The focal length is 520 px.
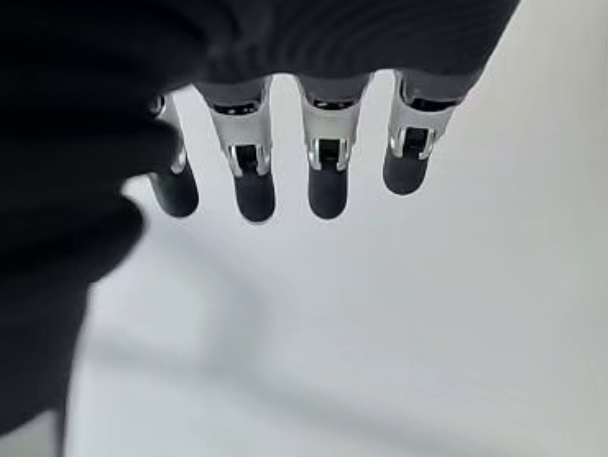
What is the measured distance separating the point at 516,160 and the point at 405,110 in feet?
1.097

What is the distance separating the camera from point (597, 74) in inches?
18.03

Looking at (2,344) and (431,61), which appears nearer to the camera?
(2,344)

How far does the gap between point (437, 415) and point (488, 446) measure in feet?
0.174

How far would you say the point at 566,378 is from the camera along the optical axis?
46.3 cm

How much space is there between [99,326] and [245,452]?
18.9 cm

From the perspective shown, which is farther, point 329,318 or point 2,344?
point 329,318

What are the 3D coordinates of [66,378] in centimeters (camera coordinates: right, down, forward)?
(-3.7, 2.3, 8.0)

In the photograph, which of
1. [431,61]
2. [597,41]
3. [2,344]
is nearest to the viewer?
[2,344]

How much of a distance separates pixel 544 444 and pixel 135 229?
0.498 metres

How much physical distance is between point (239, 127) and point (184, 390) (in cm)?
37.6

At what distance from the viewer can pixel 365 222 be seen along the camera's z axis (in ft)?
1.604

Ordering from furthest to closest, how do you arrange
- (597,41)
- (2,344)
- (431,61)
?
1. (597,41)
2. (431,61)
3. (2,344)

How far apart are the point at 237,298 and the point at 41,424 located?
41.7cm

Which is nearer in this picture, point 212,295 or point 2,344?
point 2,344

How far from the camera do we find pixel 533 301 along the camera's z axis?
47.0 cm

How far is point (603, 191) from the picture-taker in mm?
461

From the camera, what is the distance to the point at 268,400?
0.493 meters

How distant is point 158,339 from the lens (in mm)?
503

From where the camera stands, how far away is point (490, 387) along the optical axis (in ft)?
1.543

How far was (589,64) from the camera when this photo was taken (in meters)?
0.459

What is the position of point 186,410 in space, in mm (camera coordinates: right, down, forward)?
(-114, 177, 500)

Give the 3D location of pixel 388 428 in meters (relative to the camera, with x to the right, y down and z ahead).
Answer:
(0.080, 0.188, 0.479)
